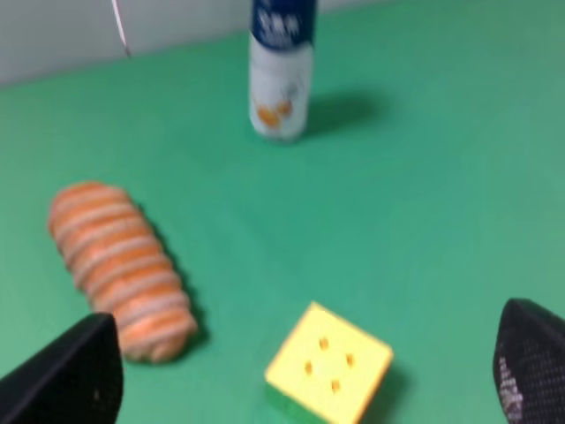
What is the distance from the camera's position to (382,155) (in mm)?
408

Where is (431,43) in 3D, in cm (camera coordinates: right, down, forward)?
(13.6, -15.0, 49.2)

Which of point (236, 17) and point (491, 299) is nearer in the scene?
point (491, 299)

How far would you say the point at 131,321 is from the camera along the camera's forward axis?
28.9 centimetres

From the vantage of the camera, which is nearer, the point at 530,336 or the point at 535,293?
the point at 530,336

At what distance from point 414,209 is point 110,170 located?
0.219m

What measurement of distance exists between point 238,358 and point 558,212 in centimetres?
25.1

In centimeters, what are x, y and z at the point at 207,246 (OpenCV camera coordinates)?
(-4.9, 2.5, 35.9)

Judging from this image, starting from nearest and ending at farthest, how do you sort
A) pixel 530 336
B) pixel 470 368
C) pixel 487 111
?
pixel 530 336 → pixel 470 368 → pixel 487 111

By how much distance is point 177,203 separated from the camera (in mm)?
376

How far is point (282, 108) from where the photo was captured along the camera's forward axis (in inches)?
15.22

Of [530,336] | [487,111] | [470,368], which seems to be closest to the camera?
[530,336]

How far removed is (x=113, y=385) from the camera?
100 millimetres

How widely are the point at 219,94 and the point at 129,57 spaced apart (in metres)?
0.094

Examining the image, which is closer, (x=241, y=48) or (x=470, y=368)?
(x=470, y=368)

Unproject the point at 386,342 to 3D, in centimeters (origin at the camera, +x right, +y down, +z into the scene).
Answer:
(6.3, 8.1, 32.7)

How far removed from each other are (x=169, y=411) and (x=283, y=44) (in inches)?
9.23

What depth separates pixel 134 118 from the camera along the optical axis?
0.419m

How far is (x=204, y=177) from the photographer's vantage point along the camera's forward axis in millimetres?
388

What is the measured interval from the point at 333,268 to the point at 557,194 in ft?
0.598

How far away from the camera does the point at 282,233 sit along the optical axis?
366mm

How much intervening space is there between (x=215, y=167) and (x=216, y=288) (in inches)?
3.77

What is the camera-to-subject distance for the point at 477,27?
50.6cm
